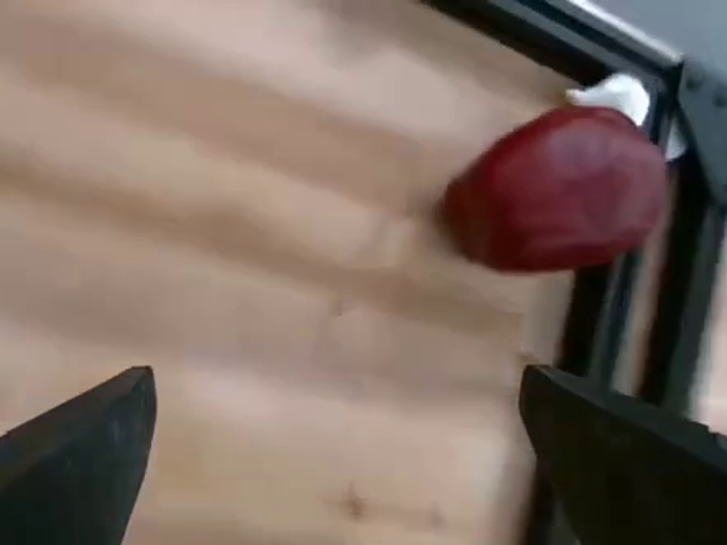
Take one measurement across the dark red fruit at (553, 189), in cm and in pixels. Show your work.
Real size ≈ 6.4 cm
Opposite edges: (520, 127), (594, 265)
Apparent size = √((594 − 520)² + (265 − 127)²) = 157 px
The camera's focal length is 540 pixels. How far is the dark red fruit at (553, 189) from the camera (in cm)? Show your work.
Depth = focal length × real size ÷ apparent size = 540 × 6.4 ÷ 157 = 22.0 cm
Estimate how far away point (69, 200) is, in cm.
19.9
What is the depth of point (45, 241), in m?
0.196
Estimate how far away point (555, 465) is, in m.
0.095
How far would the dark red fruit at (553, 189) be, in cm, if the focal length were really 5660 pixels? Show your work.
Depth = focal length × real size ÷ apparent size = 5660 × 6.4 ÷ 157 = 230.7 cm
